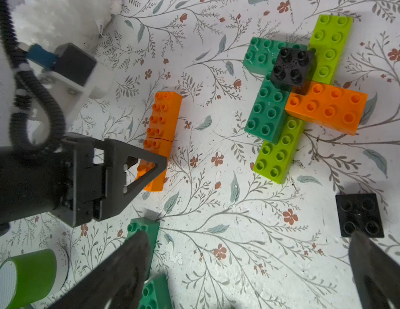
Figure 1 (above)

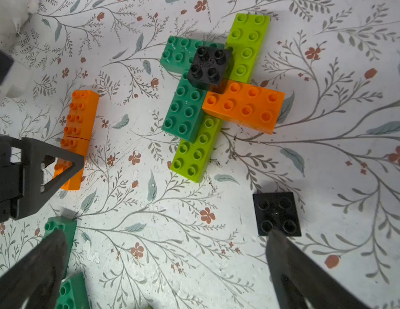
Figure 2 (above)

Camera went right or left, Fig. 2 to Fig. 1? left
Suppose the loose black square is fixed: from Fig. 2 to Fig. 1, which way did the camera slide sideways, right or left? left
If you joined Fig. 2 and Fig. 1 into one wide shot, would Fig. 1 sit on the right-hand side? no
